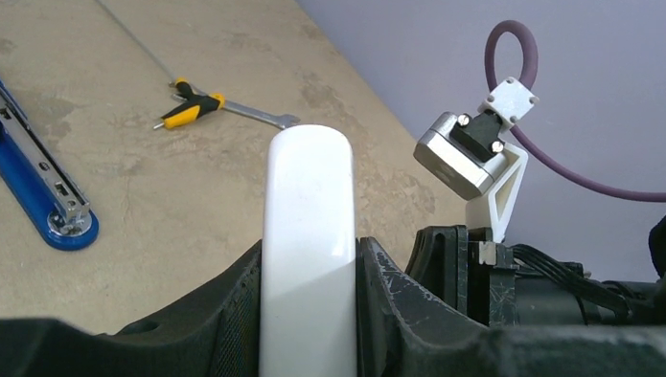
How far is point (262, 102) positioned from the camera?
541mm

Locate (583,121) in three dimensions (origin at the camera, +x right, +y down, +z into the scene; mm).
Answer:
(355, -96, 571)

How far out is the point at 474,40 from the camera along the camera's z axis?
2.071 ft

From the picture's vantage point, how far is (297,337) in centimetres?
11.1

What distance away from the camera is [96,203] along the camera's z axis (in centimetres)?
33.9

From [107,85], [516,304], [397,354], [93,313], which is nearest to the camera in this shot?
[397,354]

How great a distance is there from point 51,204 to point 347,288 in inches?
11.28

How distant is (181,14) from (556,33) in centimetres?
52.2

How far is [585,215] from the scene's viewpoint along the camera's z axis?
604 millimetres

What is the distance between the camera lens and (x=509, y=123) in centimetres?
18.4

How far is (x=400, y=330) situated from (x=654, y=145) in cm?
62.0

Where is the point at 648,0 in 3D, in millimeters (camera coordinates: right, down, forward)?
(392, -234, 493)

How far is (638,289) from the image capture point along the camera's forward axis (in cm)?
17.8

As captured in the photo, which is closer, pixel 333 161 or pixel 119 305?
pixel 333 161

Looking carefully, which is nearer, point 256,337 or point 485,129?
point 256,337

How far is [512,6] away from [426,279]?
21.68 inches

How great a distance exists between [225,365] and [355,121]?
1.899 feet

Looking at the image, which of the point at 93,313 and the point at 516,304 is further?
the point at 93,313

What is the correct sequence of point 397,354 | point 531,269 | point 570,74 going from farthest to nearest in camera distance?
point 570,74
point 531,269
point 397,354

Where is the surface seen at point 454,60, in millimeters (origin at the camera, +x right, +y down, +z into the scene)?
(197, -208, 658)

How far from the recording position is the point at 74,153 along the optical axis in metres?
0.355

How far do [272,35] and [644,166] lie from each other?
1.889ft

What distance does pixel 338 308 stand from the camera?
113 millimetres
